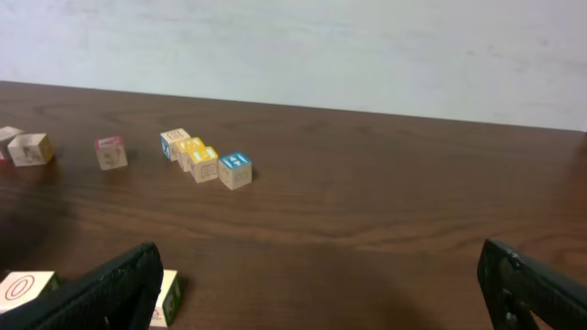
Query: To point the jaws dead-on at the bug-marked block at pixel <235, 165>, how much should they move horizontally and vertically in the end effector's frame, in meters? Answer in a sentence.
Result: Aligning the claw with the bug-marked block at pixel <235, 165> in the tool frame takes 0.093 m to the left and 0.101 m down.
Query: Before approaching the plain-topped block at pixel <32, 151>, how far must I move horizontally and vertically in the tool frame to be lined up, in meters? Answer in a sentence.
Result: To line the gripper up with the plain-topped block at pixel <32, 151> in its own frame, it should move 0.339 m to the left and 0.088 m down.
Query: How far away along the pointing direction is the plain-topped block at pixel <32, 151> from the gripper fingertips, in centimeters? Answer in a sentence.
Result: In the pointing direction, the distance still to close between the jaws and the plain-topped block at pixel <32, 151> is 27.1 cm.
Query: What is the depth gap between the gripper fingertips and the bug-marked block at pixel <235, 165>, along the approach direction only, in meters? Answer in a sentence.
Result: The gripper's remaining advance to be level with the bug-marked block at pixel <235, 165> is 0.263 m.
